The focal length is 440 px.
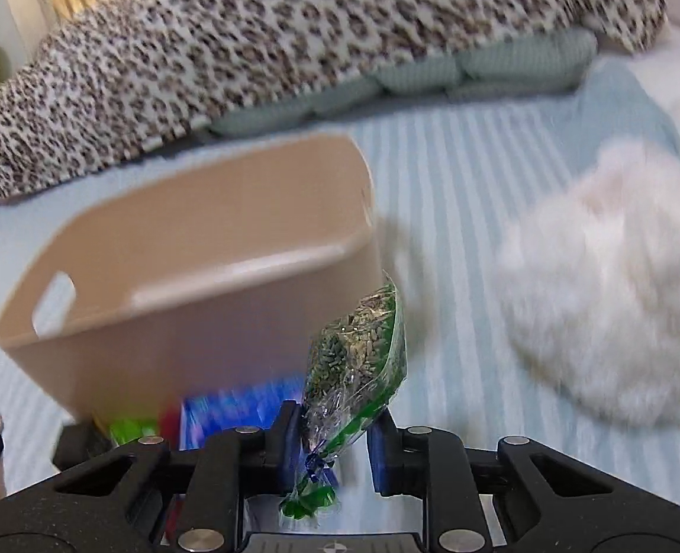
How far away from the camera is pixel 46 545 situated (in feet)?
0.148

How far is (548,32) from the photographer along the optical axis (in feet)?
1.872

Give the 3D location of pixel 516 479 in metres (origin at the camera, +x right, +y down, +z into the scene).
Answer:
(0.034, 0.038, 0.074)

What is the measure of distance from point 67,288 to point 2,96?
0.677 metres

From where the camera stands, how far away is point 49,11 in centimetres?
125.6

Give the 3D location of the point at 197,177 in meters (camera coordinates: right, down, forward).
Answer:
(-0.134, -0.095, 0.397)

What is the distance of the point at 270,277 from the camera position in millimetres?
226

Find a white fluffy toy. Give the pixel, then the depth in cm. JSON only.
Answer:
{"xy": [621, 304], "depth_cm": 20.5}

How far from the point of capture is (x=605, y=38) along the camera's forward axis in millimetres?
581

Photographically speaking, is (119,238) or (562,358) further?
(119,238)

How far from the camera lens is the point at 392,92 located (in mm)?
761

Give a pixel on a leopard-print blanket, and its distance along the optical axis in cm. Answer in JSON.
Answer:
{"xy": [313, 31], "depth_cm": 59.9}

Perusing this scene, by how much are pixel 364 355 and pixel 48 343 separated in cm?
22.9

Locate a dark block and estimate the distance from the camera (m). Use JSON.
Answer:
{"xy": [79, 441], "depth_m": 0.272}

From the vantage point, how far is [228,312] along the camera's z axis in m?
0.235

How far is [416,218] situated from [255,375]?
24.7cm

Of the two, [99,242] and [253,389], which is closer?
[253,389]

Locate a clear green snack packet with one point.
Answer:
(357,362)

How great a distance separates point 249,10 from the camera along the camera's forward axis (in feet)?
1.920

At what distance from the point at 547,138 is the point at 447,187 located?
0.635 ft

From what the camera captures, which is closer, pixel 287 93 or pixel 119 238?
pixel 119 238
